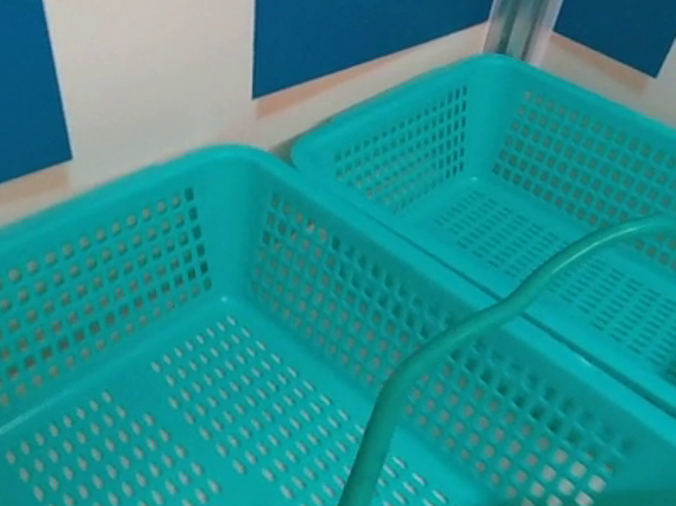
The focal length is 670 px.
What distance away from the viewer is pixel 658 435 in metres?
0.297

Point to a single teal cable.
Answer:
[375, 447]

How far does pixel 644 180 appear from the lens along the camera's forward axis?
52.8 cm

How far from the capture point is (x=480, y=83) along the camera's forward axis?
0.571 metres

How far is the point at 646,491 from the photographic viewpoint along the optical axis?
30.0 centimetres

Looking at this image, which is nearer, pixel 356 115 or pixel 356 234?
pixel 356 234

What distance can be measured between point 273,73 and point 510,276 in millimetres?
237

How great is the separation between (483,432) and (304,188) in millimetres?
176

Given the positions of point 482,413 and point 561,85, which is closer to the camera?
point 482,413

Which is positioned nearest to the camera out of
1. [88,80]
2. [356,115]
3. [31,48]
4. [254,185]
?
[31,48]

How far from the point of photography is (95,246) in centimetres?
37.8

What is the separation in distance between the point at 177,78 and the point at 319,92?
0.123 meters

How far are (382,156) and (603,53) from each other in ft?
0.690

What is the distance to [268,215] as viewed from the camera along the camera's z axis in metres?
0.427

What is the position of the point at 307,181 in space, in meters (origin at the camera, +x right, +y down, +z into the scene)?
(-0.019, -0.043, 0.412)

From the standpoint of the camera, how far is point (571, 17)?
567 millimetres

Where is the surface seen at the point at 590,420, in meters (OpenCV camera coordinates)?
(0.122, 0.081, 0.318)

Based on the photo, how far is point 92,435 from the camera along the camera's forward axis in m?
0.372
